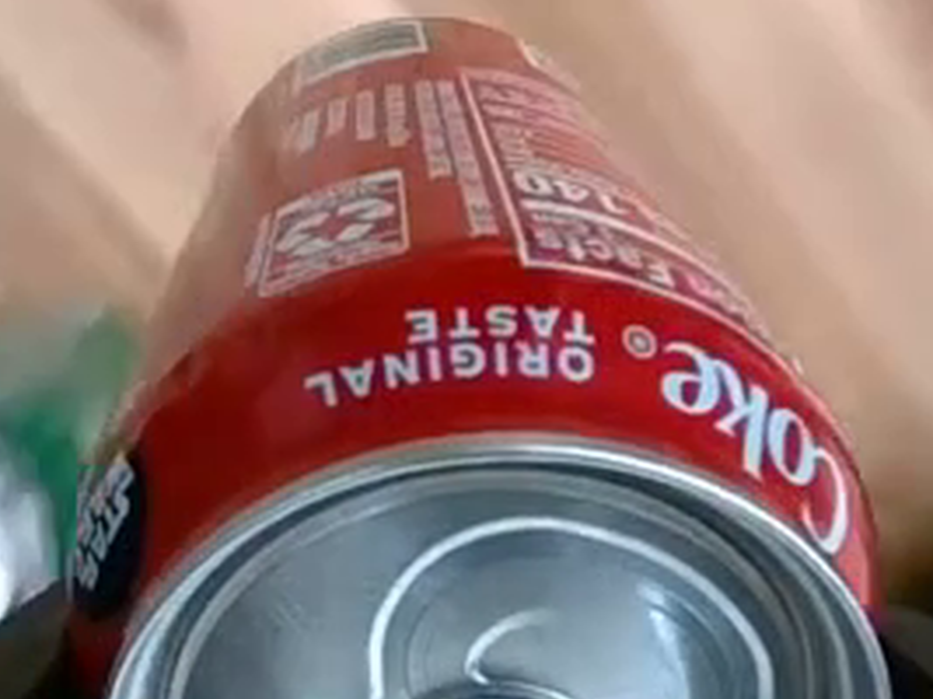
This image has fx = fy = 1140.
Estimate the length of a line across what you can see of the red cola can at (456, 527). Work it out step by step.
Actual span ≈ 5.5 cm
Edge pixels: (81, 603), (848, 449)
Apparent span = √((848 − 81)² + (603 − 449)²) = 782 px
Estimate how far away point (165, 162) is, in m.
0.301
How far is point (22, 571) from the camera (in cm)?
19.8
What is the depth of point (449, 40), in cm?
14.2
